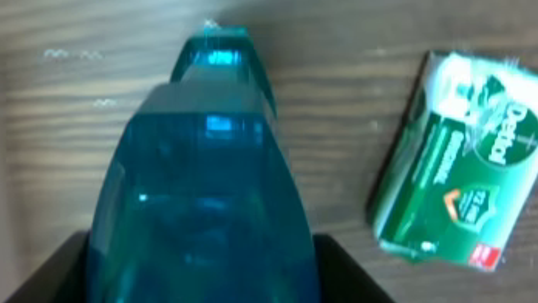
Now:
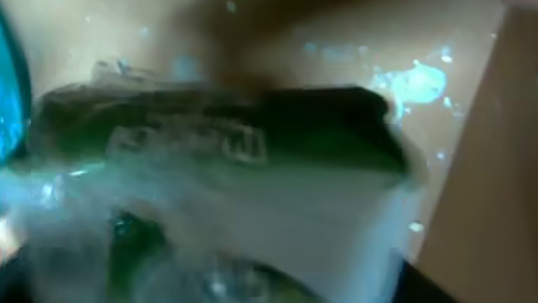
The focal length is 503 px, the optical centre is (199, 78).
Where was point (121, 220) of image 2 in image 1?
moved
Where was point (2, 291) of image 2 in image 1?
on the gripper
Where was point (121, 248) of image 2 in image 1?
moved
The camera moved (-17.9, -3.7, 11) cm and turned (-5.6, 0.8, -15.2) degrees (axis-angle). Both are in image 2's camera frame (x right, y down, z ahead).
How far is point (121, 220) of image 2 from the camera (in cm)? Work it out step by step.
Same point in image 1: it moved, so can't triangulate
Estimated depth ≈ 6.0 cm
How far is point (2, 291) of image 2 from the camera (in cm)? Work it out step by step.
Same point in image 1: it moves with the camera, so can't triangulate
Estimated depth ≈ 7.0 cm
